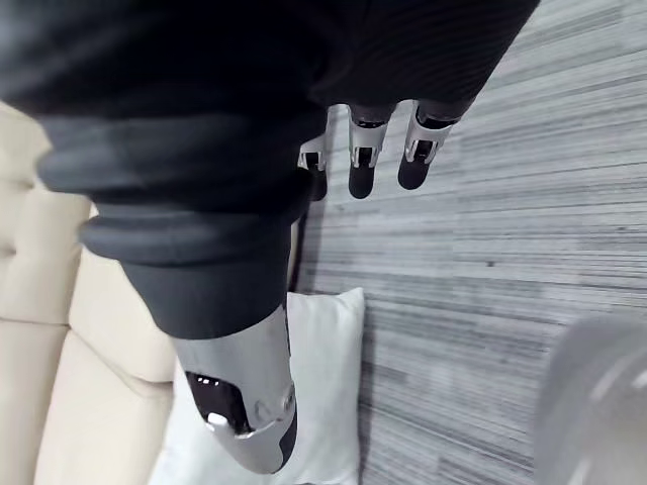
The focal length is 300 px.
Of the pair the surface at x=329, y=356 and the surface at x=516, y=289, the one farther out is the surface at x=329, y=356.
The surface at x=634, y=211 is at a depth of 44.7 cm.
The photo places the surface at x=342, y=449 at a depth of 60.2 cm.
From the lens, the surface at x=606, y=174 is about 47.7 cm away.
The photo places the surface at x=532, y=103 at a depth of 56.4 cm.
